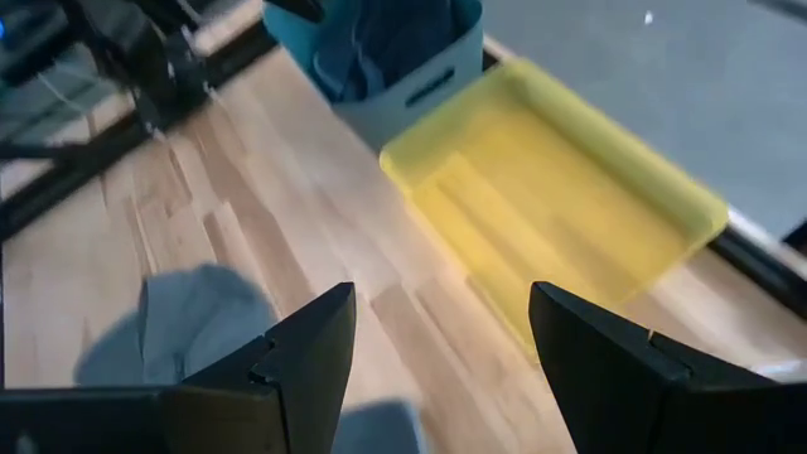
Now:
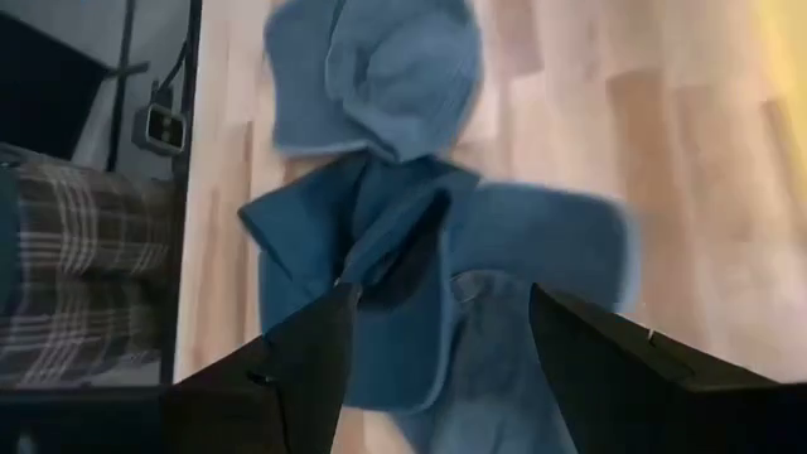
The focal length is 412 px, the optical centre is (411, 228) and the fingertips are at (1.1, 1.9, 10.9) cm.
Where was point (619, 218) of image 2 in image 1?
[406, 412]
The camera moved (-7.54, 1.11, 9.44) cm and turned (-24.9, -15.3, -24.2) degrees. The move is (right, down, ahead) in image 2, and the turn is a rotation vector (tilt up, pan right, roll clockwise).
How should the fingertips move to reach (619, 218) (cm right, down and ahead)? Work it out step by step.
Match in image 1: (406, 412)
Lens distortion: small
Corrected for the turn = (406, 412) rotated by (24.9, 15.3, 24.2) degrees = (478, 233)
Shift in x = 478 - 619 = -141 px
Pixels from centre = 478 - 411 = 67 px
Depth = (focal length × move right - pixels from centre × move ahead) / shift = (412 × (-7.54) - 67 × 9.44) / (-141) = (-3106.48 - 632.48) / (-141) = -3738.96 / (-141) = 26.5 cm
Right of the camera = (x - centre x) × depth / focal length = (619 - 411) × 26.5 / 412 = 13.4 cm
Down from the camera = (y - centre y) × depth / focal length = (218 - 228) × 26.5 / 412 = -0.6 cm
From the fingertips = (right, down, depth) - fingertips = (13.4, -0.6, 26.5) - (1.1, 1.9, 10.9) = (12.3, -2.5, 15.6) cm
Between the fingers? no
